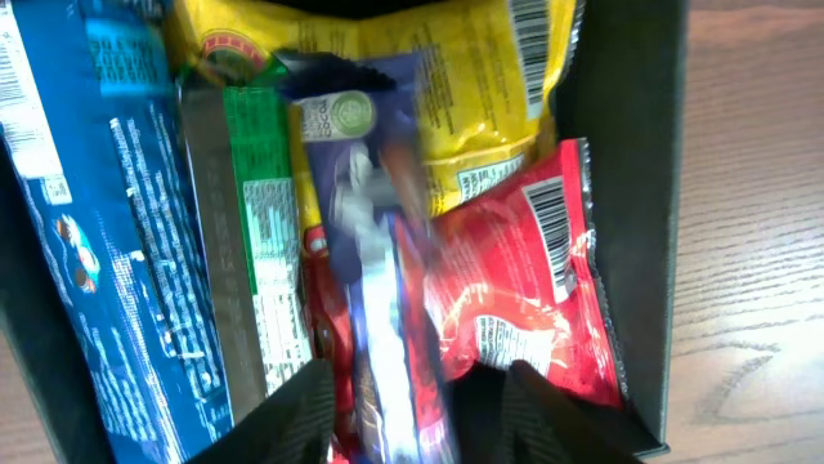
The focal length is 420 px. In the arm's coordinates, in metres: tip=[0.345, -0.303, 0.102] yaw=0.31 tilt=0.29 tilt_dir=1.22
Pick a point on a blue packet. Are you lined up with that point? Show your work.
Blue packet: at (86, 102)
Going straight down, the gripper lands at: (396, 333)
Error right in the image ≈ -0.076 m
Error up in the image ≈ 0.062 m
Image right, in the arm's axes = (cos(yaw), sin(yaw)) = (cos(0.31), sin(0.31)) = (0.952, 0.305)
Image up, in the arm's axes = (-sin(yaw), cos(yaw)) = (-0.305, 0.952)
Move = error right * image right + error up * image up = -0.076 * (0.952, 0.305) + 0.062 * (-0.305, 0.952) = (-0.091, 0.036) m
Target = tip + move = (0.345, -0.303) + (-0.091, 0.036) = (0.254, -0.267) m
Length of the move = sqrt((-0.091)^2 + 0.036^2) = 0.098 m
Lined up (within 0.02 m)? 0.098 >= 0.02, so no
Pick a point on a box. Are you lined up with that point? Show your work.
Box: at (616, 101)
Going straight down, the gripper lands at: (396, 333)
Error right in the image ≈ 0.080 m
Error up in the image ≈ 0.067 m
Image right, in the arm's axes = (cos(yaw), sin(yaw)) = (cos(0.31), sin(0.31)) = (0.952, 0.305)
Image up, in the arm's axes = (-sin(yaw), cos(yaw)) = (-0.305, 0.952)
Move = error right * image right + error up * image up = 0.080 * (0.952, 0.305) + 0.067 * (-0.305, 0.952) = (0.056, 0.088) m
Target = tip + move = (0.345, -0.303) + (0.056, 0.088) = (0.401, -0.215) m
Length of the move = sqrt(0.056^2 + 0.088^2) = 0.104 m
Lined up (within 0.02 m)? 0.104 >= 0.02, so no
